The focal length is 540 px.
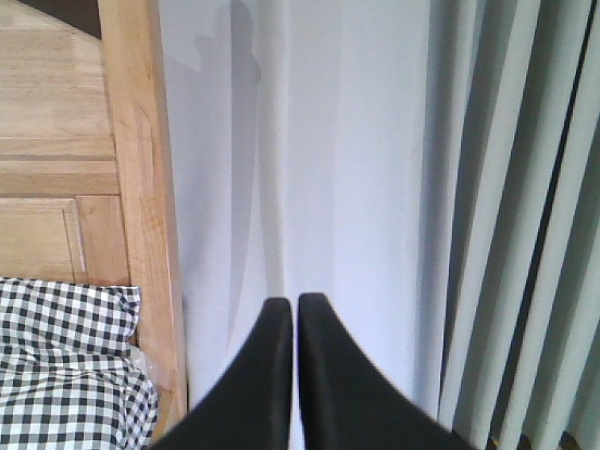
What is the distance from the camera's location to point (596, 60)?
85.2cm

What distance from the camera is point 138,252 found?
77.0cm

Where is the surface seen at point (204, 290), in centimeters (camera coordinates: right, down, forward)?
(-15.8, 10.9, 90.4)

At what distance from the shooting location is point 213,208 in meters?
0.880

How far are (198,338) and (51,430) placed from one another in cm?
32.2

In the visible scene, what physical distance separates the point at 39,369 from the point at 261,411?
28.33 inches

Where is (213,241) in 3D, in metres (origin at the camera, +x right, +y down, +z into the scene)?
(-0.143, 0.028, 0.892)

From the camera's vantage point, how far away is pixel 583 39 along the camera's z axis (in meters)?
0.852

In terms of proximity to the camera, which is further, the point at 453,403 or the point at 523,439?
the point at 523,439

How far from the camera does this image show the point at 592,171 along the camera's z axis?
99.5cm

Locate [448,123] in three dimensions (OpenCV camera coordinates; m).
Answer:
(0.245, -0.168, 0.890)

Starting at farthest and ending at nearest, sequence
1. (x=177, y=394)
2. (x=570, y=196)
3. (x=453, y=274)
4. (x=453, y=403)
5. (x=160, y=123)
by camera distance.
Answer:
(x=453, y=403) → (x=453, y=274) → (x=570, y=196) → (x=177, y=394) → (x=160, y=123)

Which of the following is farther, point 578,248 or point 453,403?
point 453,403

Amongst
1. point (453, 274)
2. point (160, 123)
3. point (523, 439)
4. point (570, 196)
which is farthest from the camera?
point (523, 439)

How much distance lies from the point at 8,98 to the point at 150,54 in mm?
198

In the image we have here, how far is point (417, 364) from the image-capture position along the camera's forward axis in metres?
1.087

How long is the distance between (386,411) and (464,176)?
93.1 cm

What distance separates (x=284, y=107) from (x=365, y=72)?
14.0 centimetres

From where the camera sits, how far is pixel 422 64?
78.6 centimetres

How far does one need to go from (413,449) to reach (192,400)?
36.63 inches

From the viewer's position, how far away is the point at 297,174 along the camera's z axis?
2.651 feet

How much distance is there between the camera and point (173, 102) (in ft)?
2.686

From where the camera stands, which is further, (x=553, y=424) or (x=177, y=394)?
(x=553, y=424)
